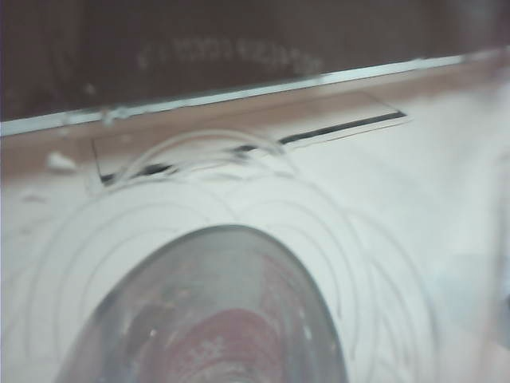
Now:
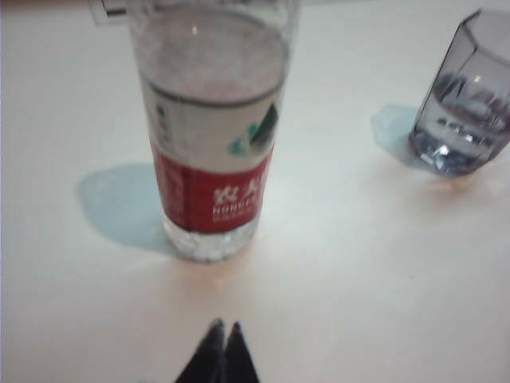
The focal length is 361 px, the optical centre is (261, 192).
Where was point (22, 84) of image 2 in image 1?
out of view
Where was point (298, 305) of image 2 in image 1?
out of view
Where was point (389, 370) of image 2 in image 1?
out of view
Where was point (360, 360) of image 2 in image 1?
out of view
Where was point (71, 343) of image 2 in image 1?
out of view
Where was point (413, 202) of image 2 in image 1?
out of view
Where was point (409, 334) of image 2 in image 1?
out of view
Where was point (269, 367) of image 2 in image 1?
out of view
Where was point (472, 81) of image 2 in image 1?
out of view
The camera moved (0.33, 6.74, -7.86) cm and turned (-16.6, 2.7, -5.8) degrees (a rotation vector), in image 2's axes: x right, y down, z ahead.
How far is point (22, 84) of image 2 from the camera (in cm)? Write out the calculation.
Match in image 1: out of view, so can't triangulate
Depth ~ 31.3 cm
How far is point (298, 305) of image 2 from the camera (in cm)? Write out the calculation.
Match in image 1: out of view, so can't triangulate
Depth ~ 22.7 cm
